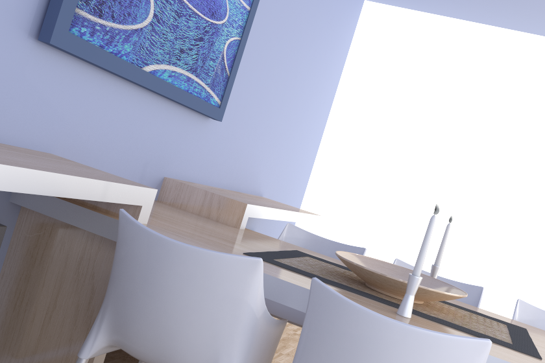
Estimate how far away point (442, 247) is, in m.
2.406
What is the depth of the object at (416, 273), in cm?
170.1
